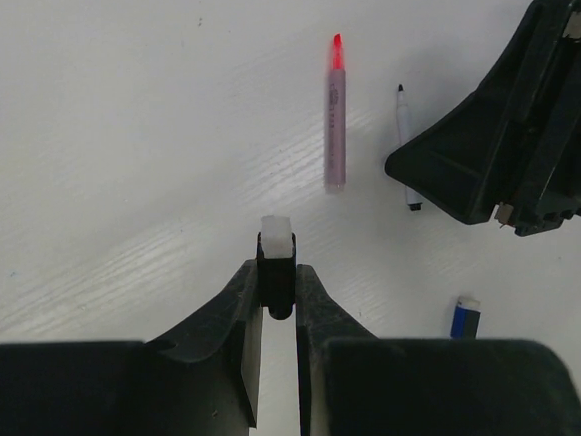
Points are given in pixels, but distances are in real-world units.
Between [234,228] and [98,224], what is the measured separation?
8.0cm

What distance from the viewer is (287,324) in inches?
9.94

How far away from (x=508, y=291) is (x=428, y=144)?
14.2 cm

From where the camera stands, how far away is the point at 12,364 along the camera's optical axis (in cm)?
3.3

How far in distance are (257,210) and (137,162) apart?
78mm

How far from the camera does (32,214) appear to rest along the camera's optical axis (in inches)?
8.91

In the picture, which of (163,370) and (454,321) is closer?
(163,370)

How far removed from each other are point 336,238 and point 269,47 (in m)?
0.132

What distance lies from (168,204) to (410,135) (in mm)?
168

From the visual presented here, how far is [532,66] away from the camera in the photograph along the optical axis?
15.8 cm

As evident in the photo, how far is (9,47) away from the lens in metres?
0.226

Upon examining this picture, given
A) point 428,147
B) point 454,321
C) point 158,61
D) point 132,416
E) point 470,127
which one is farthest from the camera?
point 454,321

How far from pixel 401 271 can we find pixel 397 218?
37mm

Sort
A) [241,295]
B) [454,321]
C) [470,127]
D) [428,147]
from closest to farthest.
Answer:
[241,295], [470,127], [428,147], [454,321]

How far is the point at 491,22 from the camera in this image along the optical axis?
286 millimetres

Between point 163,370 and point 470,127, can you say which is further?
point 470,127

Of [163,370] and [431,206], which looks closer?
[163,370]

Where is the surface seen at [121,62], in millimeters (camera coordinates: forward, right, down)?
(237, -102, -94)

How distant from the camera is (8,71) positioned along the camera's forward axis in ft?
0.741

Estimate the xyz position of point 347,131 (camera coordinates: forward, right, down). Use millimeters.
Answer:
(263, 38, -58)

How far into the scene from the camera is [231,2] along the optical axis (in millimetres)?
251

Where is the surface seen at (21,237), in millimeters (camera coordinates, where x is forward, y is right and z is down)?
(225, -155, 11)

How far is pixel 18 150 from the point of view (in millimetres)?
226
